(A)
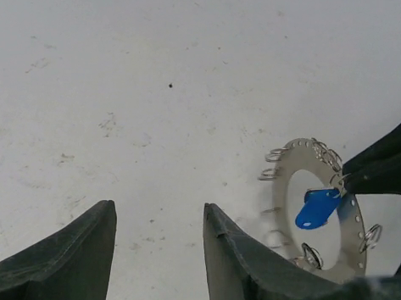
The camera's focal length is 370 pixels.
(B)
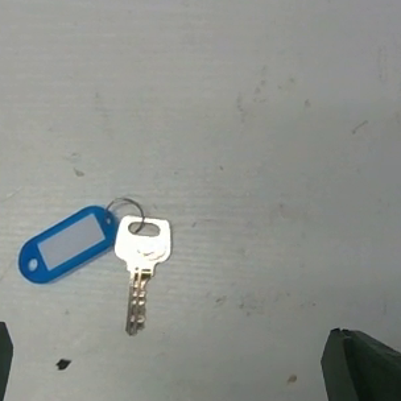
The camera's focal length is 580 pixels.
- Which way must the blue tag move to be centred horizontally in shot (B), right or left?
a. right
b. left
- a
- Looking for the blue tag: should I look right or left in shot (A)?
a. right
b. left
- a
